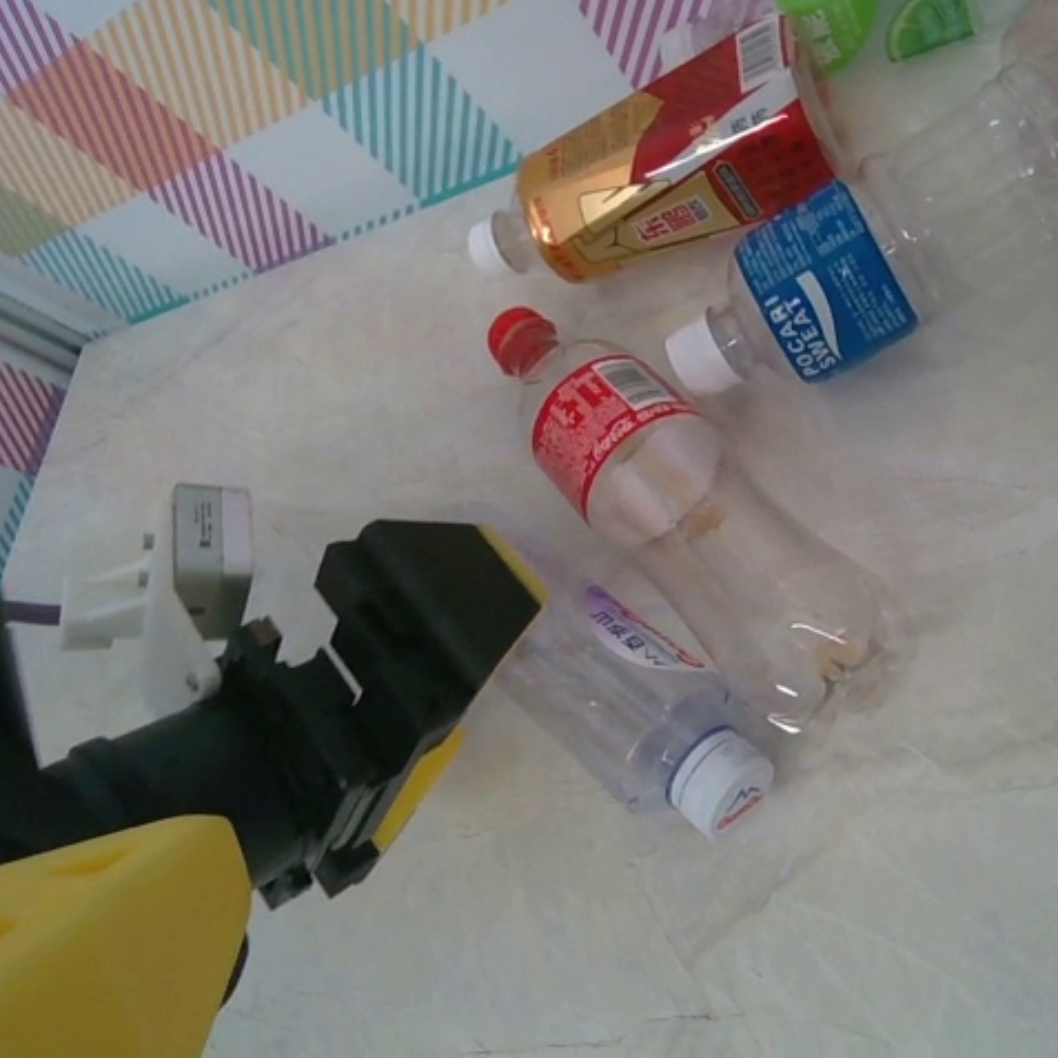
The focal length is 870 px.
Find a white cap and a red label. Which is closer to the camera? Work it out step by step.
White cap: pixel (724, 779), depth ≈ 27.6 cm
Red label: pixel (611, 398), depth ≈ 33.0 cm
Comparison: 27.6 < 33.0
Closer: white cap
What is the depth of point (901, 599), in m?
0.309
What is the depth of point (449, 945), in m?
0.353
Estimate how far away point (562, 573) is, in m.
0.390
